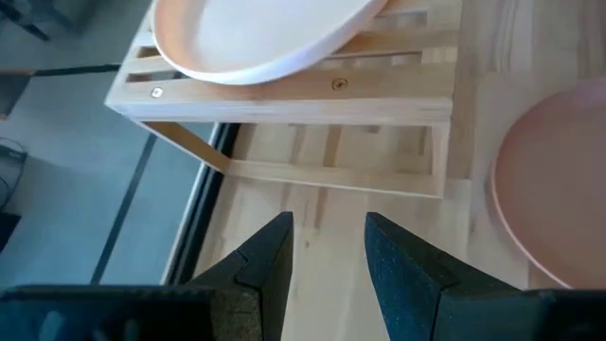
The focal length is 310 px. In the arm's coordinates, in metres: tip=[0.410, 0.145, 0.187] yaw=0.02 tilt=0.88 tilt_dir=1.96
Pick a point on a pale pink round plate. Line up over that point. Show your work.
Pale pink round plate: pixel (547, 176)
Going straight down, the gripper lands at: (404, 283)
Error right in the picture ≈ 0.129 m
Error up in the picture ≈ 0.079 m
Picture right, in the arm's axes = (cos(yaw), sin(yaw)) = (cos(0.02), sin(0.02)) = (1.000, 0.020)
Picture up, in the arm's axes = (-sin(yaw), cos(yaw)) = (-0.020, 1.000)
Move = error right × picture right + error up × picture up = 0.129 × (1.000, 0.020) + 0.079 × (-0.020, 1.000) = (0.127, 0.082) m
Target = tip + move = (0.410, 0.145) + (0.127, 0.082) = (0.537, 0.227) m
Distance to move = √(0.127² + 0.082²) = 0.151 m
Already lined up (within 0.02 m)? 0.151 ≥ 0.02, so no
